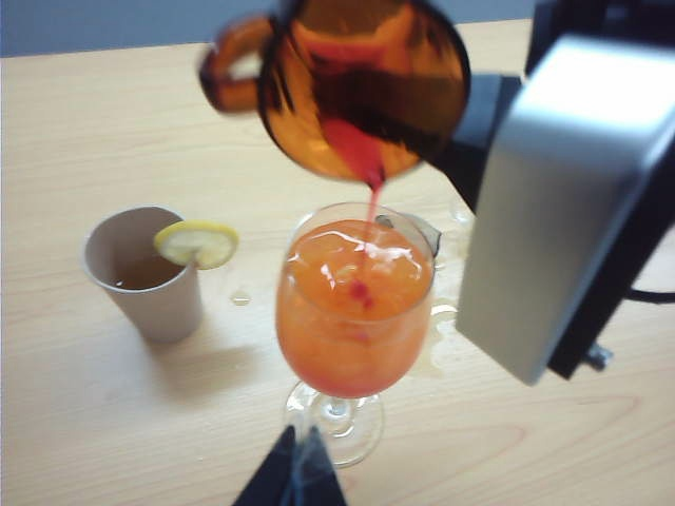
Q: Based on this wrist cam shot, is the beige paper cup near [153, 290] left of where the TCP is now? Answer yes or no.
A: yes
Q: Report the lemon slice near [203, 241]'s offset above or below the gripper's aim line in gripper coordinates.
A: 6.9 cm down
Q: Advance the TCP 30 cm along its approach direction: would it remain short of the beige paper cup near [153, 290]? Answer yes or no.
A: no
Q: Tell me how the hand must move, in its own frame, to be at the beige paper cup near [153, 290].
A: 11.7 cm to the left, 9.1 cm down and 19.4 cm forward
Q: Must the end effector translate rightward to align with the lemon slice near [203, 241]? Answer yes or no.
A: no
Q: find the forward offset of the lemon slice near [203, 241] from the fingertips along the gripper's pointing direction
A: ~22.0 cm
